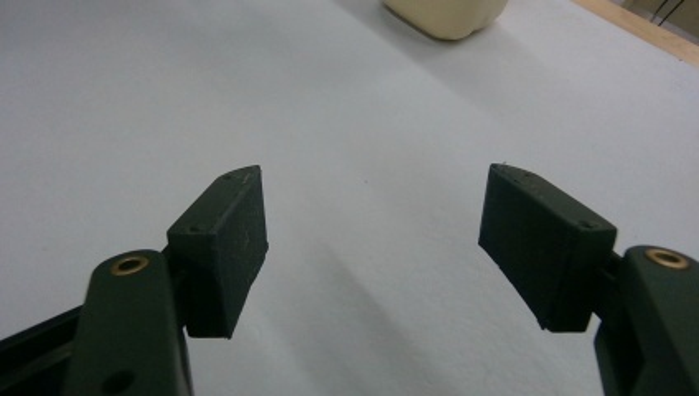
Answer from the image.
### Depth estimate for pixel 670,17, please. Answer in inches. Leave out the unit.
43.7

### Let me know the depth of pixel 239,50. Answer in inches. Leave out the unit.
9.2

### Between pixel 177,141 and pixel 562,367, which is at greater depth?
pixel 177,141

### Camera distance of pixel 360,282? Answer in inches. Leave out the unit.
6.1

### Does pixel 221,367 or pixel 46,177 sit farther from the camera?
pixel 46,177

